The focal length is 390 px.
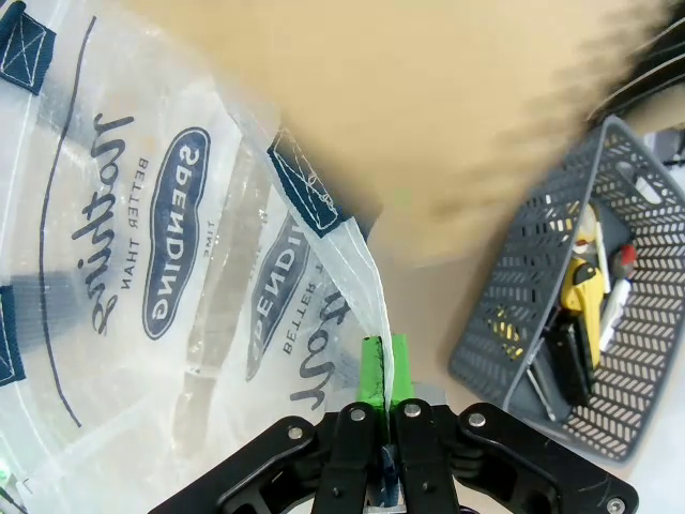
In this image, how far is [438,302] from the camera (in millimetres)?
336

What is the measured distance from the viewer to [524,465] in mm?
75

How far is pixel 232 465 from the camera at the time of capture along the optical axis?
0.08 meters

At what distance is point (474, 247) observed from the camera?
0.34m

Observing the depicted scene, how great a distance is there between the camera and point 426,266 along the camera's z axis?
1.099 feet
